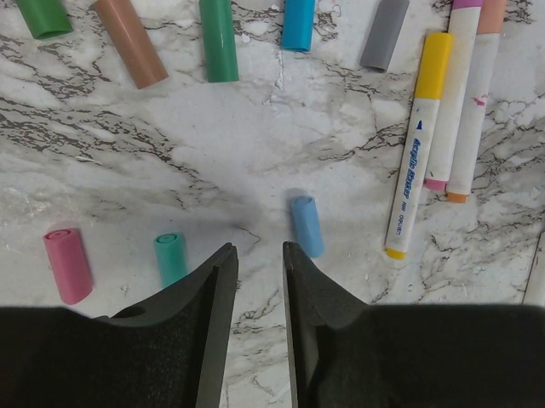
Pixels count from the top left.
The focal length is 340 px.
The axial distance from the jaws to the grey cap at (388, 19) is 7.8 centimeters.
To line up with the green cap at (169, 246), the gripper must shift left.
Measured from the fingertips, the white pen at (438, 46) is 13.1 centimeters away.
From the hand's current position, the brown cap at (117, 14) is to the left.
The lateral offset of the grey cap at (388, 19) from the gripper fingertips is 5.9 centimeters to the right.
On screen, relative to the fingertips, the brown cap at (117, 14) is higher.
